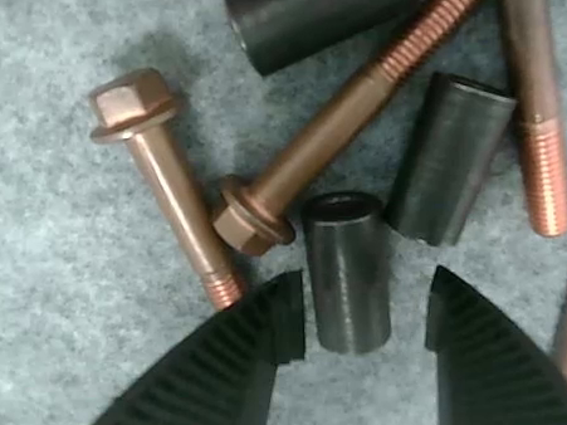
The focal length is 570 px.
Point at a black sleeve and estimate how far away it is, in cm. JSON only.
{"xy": [346, 274], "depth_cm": 12.4}
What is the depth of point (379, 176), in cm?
13.3
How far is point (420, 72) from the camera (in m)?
0.125
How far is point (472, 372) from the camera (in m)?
0.096
